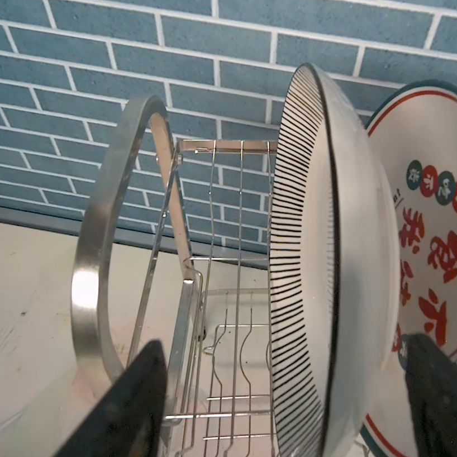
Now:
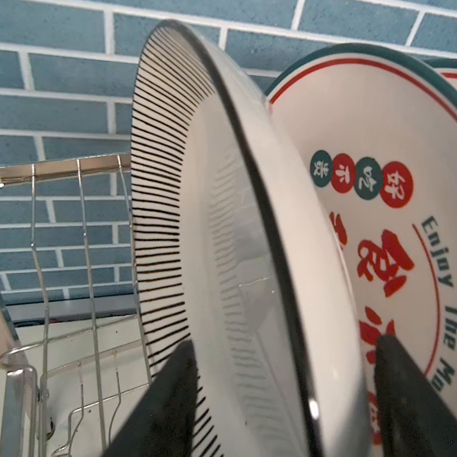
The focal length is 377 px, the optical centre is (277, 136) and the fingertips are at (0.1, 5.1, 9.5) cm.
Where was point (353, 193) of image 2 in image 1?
[433, 198]
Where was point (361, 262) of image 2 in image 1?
[431, 254]
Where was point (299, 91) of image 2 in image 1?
[402, 111]
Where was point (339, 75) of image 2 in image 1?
[428, 104]
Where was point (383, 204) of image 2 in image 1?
[453, 210]
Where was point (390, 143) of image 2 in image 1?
out of view
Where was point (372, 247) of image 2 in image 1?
[440, 243]
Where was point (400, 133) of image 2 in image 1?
out of view
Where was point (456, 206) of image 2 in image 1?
out of view
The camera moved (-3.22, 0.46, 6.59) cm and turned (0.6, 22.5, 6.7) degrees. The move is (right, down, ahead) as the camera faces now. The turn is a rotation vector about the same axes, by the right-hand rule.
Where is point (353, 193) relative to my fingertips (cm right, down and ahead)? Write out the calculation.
Same point in image 1: (433, 198)
Lens distortion: small
Corrected for the turn = (433, 198) rotated by (-0.6, -22.5, -6.7) degrees = (283, 188)
Shift in x = 283 - 353 = -70 px
Pixels from centre = 283 - 277 = 6 px
Depth = (focal length * move right - pixels from centre * move ahead) / shift = (377 * (-3.22) - 6 * 6.59) / (-70) = (-1213.94 - 39.54) / (-70) = -1253.48 / (-70) = 17.9 cm
Right of the camera ≈ 3.6 cm
Down from the camera ≈ 2.5 cm
Offset = (right, down, depth) - fingertips = (3.6, 2.5, 17.9) - (0.1, 5.1, 9.5) = (3.5, -2.6, 8.4) cm
Is that point where the fingertips would close? no
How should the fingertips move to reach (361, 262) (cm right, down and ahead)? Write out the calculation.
Same point in image 1: (431, 254)
Lens distortion: small
Corrected for the turn = (431, 254) rotated by (-0.6, -22.5, -6.7) degrees = (287, 240)
Shift in x = 287 - 361 = -74 px
Pixels from centre = 287 - 277 = 10 px
Depth = (focal length * move right - pixels from centre * move ahead) / shift = (377 * (-3.22) - 10 * 6.59) / (-74) = (-1213.94 - 65.9) / (-74) = -1279.84 / (-74) = 17.3 cm
Right of the camera ≈ 3.9 cm
Down from the camera ≈ 5.4 cm
Offset = (right, down, depth) - fingertips = (3.9, 5.4, 17.3) - (0.1, 5.1, 9.5) = (3.8, 0.3, 7.8) cm
Is that point where the fingertips would close? no
